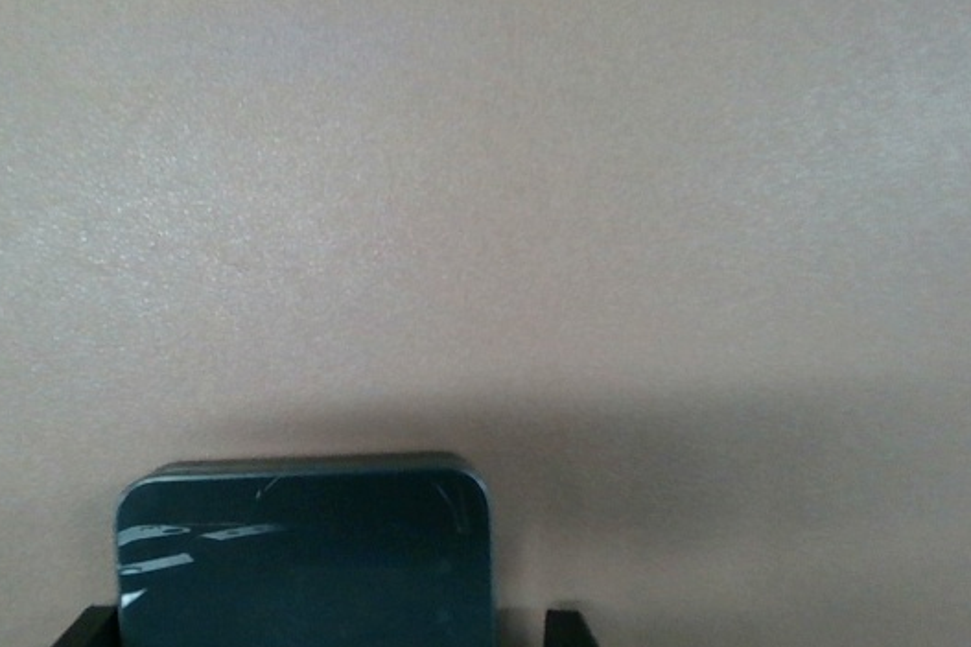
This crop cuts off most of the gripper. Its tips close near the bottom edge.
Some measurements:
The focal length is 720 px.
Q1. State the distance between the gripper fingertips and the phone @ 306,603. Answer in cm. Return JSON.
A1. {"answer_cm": 3.3}

